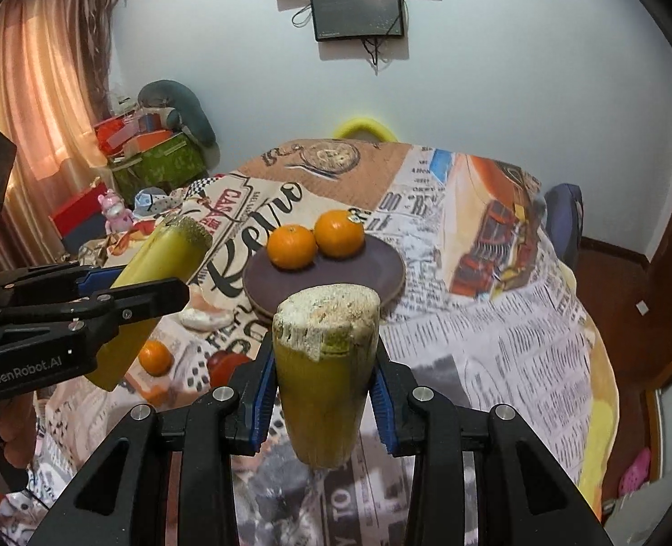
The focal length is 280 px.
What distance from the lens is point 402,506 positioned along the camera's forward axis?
15.1cm

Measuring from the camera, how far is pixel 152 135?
3.665 ft

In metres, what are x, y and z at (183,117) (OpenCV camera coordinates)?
(-0.836, -0.875, 1.214)

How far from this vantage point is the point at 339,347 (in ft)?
0.256

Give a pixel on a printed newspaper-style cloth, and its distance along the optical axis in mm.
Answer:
[486,336], 252 mm

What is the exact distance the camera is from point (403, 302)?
30.2 centimetres

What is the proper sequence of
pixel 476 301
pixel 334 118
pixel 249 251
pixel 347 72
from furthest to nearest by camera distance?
pixel 334 118 > pixel 347 72 > pixel 249 251 > pixel 476 301

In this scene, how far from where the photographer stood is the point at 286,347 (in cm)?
8.2

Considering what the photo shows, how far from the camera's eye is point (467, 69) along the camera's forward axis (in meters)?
0.881

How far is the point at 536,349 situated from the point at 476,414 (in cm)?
23.7

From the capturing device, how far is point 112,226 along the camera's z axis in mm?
756

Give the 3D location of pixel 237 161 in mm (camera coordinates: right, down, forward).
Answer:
(-575, -662, 1496)

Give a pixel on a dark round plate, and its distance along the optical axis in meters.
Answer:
[373,268], 0.339 meters

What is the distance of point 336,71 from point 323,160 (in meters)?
0.844

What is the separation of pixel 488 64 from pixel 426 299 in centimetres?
121.7

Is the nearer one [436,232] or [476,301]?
[476,301]

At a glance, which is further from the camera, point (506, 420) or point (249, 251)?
point (249, 251)

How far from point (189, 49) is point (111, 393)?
68.35 inches

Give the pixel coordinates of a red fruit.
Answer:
(229, 365)

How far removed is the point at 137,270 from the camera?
4.58 inches
